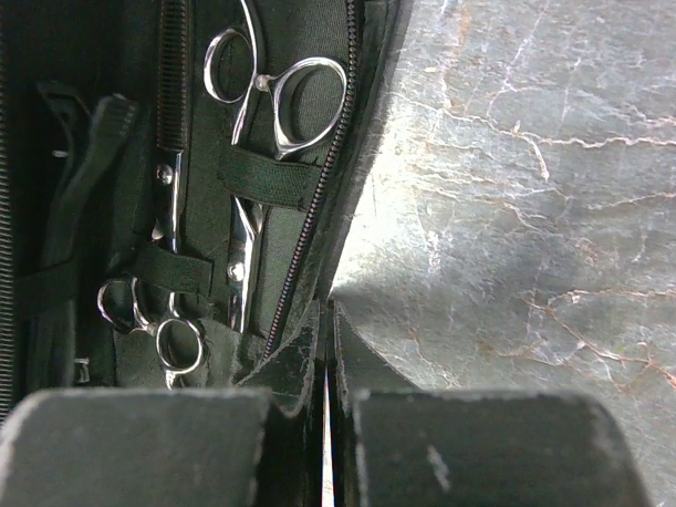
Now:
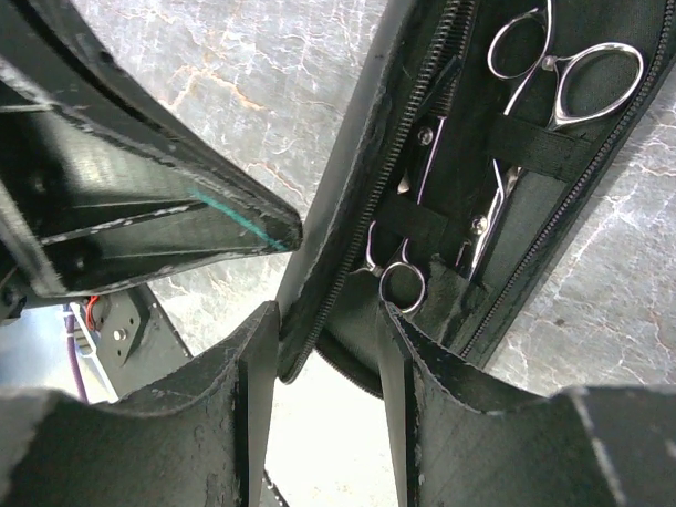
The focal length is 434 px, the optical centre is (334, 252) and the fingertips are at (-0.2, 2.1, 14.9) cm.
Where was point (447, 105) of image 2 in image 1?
[182, 136]
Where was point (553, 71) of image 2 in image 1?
[268, 92]
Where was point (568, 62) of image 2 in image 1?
[278, 82]
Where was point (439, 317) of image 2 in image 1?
[225, 374]
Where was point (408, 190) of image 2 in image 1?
[162, 237]
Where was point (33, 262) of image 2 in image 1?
out of view
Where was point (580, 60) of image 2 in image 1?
[289, 79]
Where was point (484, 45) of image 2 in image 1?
[202, 65]
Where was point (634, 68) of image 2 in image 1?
[338, 82]
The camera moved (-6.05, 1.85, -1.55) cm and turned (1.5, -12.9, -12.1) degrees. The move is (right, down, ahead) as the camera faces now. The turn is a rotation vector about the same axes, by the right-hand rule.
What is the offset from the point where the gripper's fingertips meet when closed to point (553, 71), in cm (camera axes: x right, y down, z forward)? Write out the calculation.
Match in image 1: (268, 92)
Lens distortion: small
Corrected for the turn = (268, 92) rotated by (-1.5, 12.9, 12.1) degrees = (399, 105)
Disparity in x = 399 - 553 = -154 px
Pixels from centre = 399 - 334 = 65 px
Depth = (focal length * move right - pixels from centre * move ahead) / disparity = (434 * (-6.05) - 65 * (-1.55)) / (-154) = (-2625.7 - (-100.75)) / (-154) = -2524.95 / (-154) = 16.4 cm
Right of the camera = (x - centre x) * depth / focal length = (553 - 334) * 16.4 / 434 = 8.3 cm
Down from the camera = (y - centre y) * depth / focal length = (71 - 252) * 16.4 / 434 = -6.8 cm
Offset = (right, down, depth) - fingertips = (8.3, -6.8, 16.4) - (-0.2, 2.1, 14.9) = (8.5, -8.9, 1.5) cm
Would closing now pinch that exact spot? no
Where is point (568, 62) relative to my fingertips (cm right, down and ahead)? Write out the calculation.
Match in image 1: (278, 82)
Lens distortion: small
Corrected for the turn = (278, 82) rotated by (-1.5, 12.9, 12.1) degrees = (411, 96)
Disparity in x = 411 - 568 = -157 px
Pixels from centre = 411 - 334 = 77 px
Depth = (focal length * move right - pixels from centre * move ahead) / disparity = (434 * (-6.05) - 77 * (-1.55)) / (-157) = (-2625.7 - (-119.35)) / (-157) = -2506.35 / (-157) = 16.0 cm
Right of the camera = (x - centre x) * depth / focal length = (568 - 334) * 16.0 / 434 = 8.6 cm
Down from the camera = (y - centre y) * depth / focal length = (62 - 252) * 16.0 / 434 = -7.0 cm
Offset = (right, down, depth) - fingertips = (8.6, -7.0, 16.0) - (-0.2, 2.1, 14.9) = (8.8, -9.1, 1.1) cm
Would closing now pinch that exact spot? no
